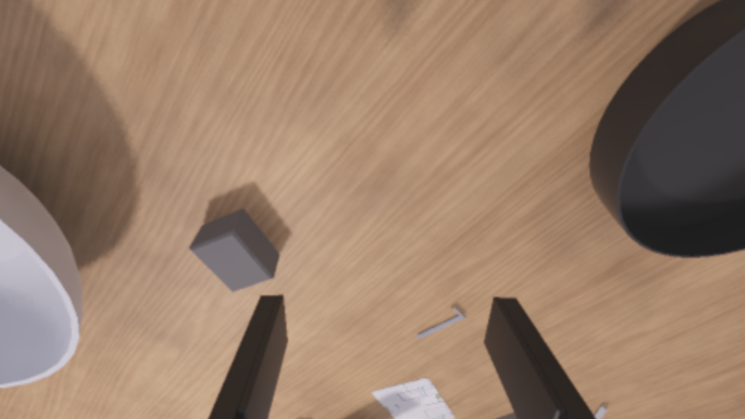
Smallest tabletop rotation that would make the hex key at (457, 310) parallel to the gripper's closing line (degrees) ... 40
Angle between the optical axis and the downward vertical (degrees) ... 35
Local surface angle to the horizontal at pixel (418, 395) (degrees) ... 0
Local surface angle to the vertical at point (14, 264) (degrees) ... 81
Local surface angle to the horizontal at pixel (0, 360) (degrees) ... 62
